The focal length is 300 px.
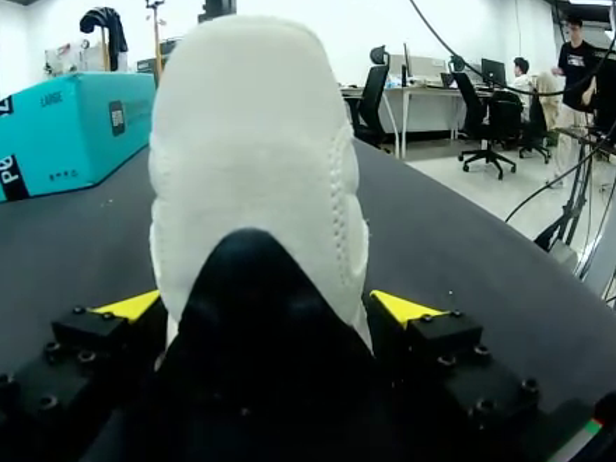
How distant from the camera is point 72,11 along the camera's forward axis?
183.8 cm

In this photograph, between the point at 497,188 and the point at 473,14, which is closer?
the point at 497,188

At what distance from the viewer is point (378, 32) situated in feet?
9.28

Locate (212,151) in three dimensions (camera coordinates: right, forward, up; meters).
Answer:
(-0.020, 0.059, 0.017)

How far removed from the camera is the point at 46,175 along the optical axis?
0.28m

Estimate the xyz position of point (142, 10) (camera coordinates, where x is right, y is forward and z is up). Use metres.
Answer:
(-1.726, 2.136, 2.360)

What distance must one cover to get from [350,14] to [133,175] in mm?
3393

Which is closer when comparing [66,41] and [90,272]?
[90,272]

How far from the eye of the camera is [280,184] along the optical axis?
6.1cm

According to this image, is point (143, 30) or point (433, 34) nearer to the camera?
point (143, 30)

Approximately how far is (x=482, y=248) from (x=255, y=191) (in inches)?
7.12

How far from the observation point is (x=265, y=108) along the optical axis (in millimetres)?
58

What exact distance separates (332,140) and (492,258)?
0.17 meters

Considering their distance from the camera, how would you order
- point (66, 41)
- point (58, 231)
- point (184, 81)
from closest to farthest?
point (184, 81), point (58, 231), point (66, 41)

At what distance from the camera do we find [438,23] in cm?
287.4

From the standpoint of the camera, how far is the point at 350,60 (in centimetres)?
293.0

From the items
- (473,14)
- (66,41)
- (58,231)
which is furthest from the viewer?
(473,14)

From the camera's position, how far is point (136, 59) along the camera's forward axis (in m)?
2.37

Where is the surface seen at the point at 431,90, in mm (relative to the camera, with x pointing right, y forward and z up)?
(1460, 2860, 1515)

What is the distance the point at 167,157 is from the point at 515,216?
2326 mm

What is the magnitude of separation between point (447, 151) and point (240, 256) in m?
3.61

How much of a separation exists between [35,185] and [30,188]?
1.4 cm

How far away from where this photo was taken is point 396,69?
2.95 metres
